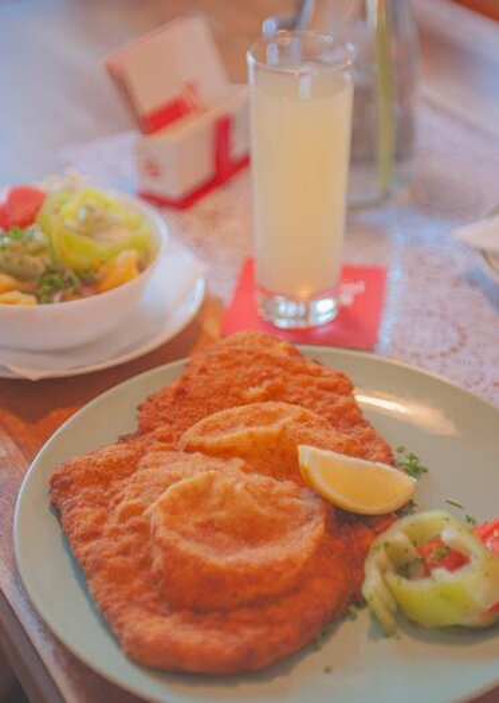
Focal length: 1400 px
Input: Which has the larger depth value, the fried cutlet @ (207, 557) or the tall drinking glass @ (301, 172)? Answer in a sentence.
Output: Between the fried cutlet @ (207, 557) and the tall drinking glass @ (301, 172), the greater distance from the camera belongs to the tall drinking glass.
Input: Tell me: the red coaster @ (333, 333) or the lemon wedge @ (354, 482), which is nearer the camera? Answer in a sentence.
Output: When the red coaster @ (333, 333) and the lemon wedge @ (354, 482) are compared by distance to the camera, the closer is the lemon wedge.
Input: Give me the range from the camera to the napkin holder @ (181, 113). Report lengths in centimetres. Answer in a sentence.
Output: Judging by eye, the napkin holder @ (181, 113) is 95.1 cm from the camera.
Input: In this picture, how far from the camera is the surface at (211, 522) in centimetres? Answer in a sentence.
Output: The distance from the camera to the surface at (211, 522) is 63.1 cm.
